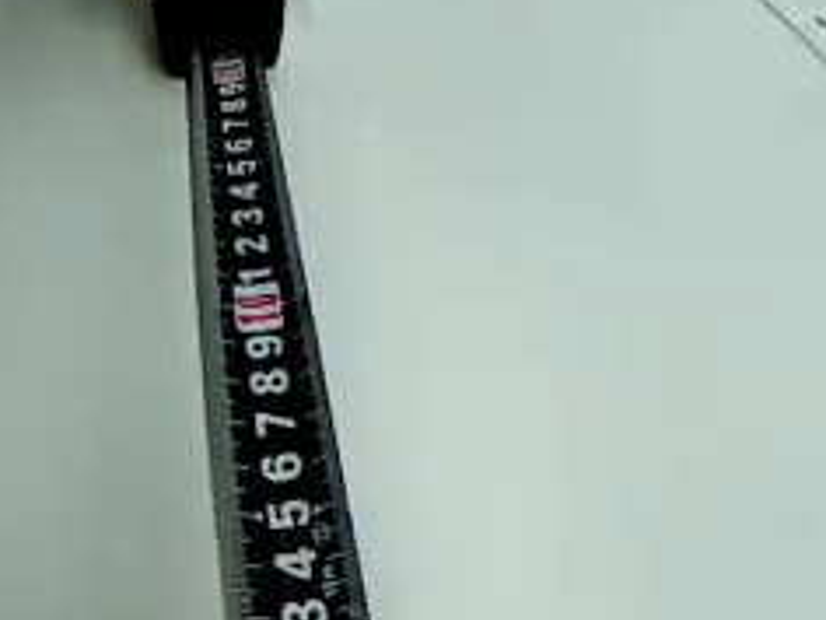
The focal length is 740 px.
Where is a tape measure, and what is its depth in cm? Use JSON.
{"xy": [299, 614], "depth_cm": 12.7}
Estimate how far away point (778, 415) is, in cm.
16.3
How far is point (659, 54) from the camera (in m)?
0.247
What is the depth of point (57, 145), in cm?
21.5
